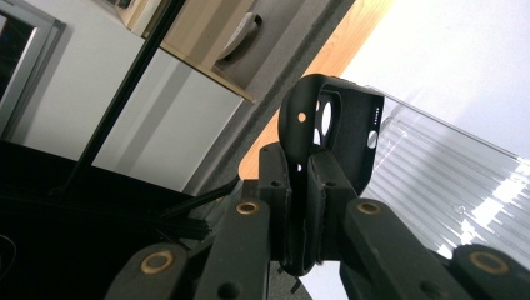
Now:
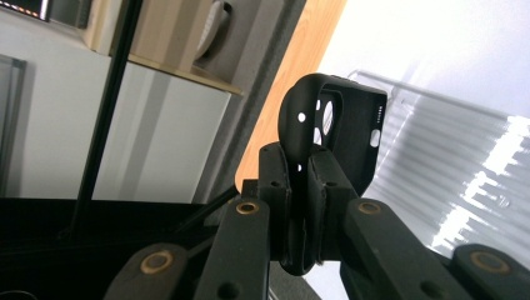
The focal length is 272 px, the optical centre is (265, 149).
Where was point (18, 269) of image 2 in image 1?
[5, 214]
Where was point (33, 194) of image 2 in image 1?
[36, 146]
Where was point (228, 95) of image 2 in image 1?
[240, 99]
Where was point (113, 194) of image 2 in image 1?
[111, 165]
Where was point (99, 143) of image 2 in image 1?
[114, 113]
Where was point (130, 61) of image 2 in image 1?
[160, 47]
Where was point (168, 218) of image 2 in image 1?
[156, 201]
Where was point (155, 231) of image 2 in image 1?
[141, 211]
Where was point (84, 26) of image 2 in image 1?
[125, 6]
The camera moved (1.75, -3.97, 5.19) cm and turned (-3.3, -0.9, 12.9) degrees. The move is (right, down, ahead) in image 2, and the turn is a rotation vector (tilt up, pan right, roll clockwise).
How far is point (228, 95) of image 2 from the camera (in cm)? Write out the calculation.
Match in image 1: (240, 99)
Lens distortion: small
With the camera's turn undone = (240, 99) rotated by (3.3, 0.9, -12.9) degrees = (232, 89)
Disparity in y = 89 - 95 = -6 px, too small to triangulate
Depth by eye: about 146.5 cm
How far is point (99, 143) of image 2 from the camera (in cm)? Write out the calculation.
Match in image 1: (114, 113)
Lens distortion: small
With the camera's turn undone = (114, 113) rotated by (3.3, 0.9, -12.9) degrees = (113, 132)
Disparity in x = 113 - 99 = 14 px
Pixels from centre = 113 - 265 = -152 px
Depth = (focal length * move right - pixels from centre * move ahead) / disparity = (272 * 1.75 - (-152) * 5.19) / 14 = (476 - (-788.88)) / 14 = 1264.88 / 14 = 90.3 cm
